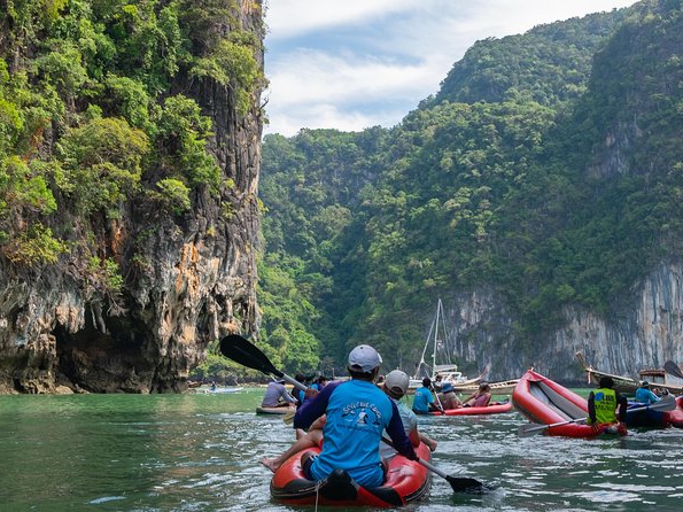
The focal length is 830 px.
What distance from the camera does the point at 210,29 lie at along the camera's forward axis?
30710 millimetres

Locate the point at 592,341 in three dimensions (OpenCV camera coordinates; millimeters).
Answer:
(22122, 7527, 72888)

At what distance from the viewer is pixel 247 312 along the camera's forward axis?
34714mm

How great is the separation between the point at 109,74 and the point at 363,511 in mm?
23971

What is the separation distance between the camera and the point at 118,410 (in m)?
18.9

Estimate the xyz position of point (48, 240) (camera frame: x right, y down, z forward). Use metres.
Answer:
(-7.87, -0.42, 22.49)

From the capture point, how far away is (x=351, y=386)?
5.55 meters

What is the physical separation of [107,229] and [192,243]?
136 inches

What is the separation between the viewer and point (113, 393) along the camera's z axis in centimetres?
3070

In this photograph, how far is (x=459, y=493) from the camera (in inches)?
267

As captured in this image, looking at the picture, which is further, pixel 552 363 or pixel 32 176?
pixel 552 363

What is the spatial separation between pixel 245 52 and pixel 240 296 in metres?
9.66

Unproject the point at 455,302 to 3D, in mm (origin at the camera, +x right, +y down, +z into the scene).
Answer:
(10916, 4466, 79732)

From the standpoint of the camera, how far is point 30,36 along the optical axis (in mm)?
23655

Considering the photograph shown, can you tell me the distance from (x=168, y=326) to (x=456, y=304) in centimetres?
5319

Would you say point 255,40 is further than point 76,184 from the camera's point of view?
Yes

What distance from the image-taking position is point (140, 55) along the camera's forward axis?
2854 centimetres

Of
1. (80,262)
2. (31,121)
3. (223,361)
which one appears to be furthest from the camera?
(223,361)

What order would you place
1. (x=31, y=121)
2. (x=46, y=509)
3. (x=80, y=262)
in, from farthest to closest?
(x=80, y=262)
(x=31, y=121)
(x=46, y=509)

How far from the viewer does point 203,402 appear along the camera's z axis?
27.1 metres

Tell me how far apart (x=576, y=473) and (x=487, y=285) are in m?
71.7

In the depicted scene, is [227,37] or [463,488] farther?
[227,37]

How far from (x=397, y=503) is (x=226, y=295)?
1065 inches
